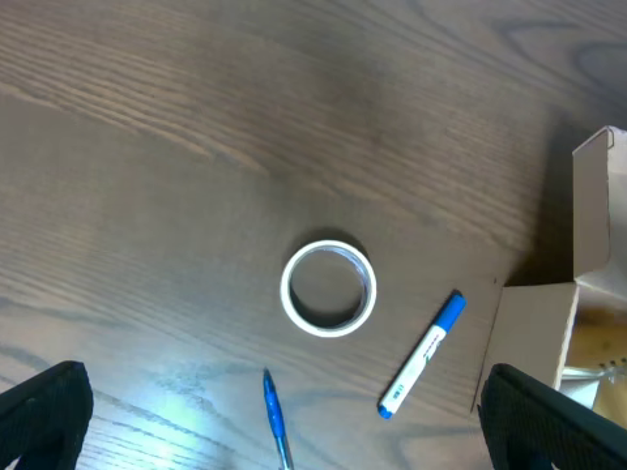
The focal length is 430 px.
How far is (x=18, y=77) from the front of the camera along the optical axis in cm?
40.4

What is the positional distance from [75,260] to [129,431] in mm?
168

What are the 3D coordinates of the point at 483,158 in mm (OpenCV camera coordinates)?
(184, -83, 474)

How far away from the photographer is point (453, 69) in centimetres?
48.4

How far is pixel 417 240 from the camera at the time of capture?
44.8 cm

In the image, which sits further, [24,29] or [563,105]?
[563,105]

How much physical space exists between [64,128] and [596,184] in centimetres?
49.4

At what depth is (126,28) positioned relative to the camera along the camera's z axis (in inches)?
16.92

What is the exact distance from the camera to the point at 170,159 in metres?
0.418

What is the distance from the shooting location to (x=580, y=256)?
14.46 inches

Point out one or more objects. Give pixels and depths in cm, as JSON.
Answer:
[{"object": "bench", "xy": [58, 157], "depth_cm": 40.0}]

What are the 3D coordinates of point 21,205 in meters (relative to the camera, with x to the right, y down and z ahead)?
(-0.282, -0.028, 0.388)

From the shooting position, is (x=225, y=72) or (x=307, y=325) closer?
(x=307, y=325)

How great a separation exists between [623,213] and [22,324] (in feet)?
1.842

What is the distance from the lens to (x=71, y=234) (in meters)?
0.392

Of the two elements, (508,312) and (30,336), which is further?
(508,312)

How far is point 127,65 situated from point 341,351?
14.30 inches

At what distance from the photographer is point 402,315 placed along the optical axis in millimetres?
434
